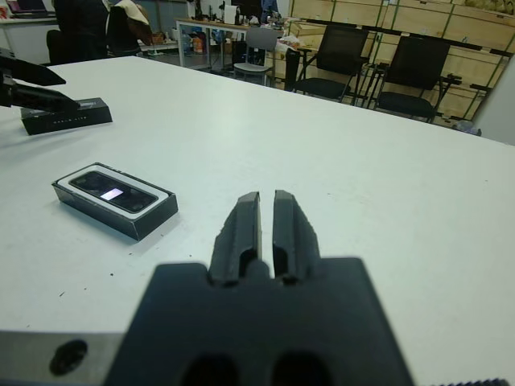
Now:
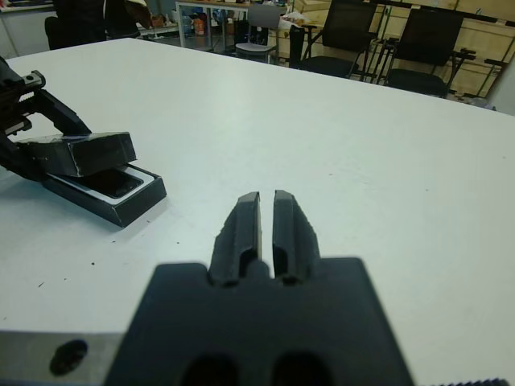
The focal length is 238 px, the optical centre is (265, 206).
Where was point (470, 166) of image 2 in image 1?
[456, 188]
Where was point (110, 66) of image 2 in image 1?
[117, 83]
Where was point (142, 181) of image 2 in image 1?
[156, 197]
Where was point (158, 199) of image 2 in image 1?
[170, 214]
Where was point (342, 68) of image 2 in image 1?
[335, 90]
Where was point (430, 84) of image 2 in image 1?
[419, 106]
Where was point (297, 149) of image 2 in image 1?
[297, 169]
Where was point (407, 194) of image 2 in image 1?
[400, 213]
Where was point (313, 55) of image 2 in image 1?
[307, 76]
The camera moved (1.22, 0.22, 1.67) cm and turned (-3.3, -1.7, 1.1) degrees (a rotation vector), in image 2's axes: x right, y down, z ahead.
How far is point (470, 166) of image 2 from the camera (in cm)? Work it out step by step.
In image 1: (456, 188)
Lens distortion: small
Corrected for the turn = (456, 188) rotated by (3.3, 1.7, -1.1) degrees = (469, 170)
Disparity in y = 170 - 166 = 4 px, too small to triangulate
Depth ≈ 29.6 cm
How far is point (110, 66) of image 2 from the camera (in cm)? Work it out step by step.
In image 1: (117, 83)
Lens distortion: small
Corrected for the turn = (117, 83) rotated by (3.3, 1.7, -1.1) degrees = (120, 70)
Disparity in x = 120 - 110 = 10 px
Pixels from centre = 120 - 265 = -145 px
Depth = (focal length × move right - pixels from centre × move ahead) / disparity = (238 × 1.22 - (-145) × 1.67) / 10 = (290.36 - (-242.15)) / 10 = 532.51 / 10 = 53.3 cm
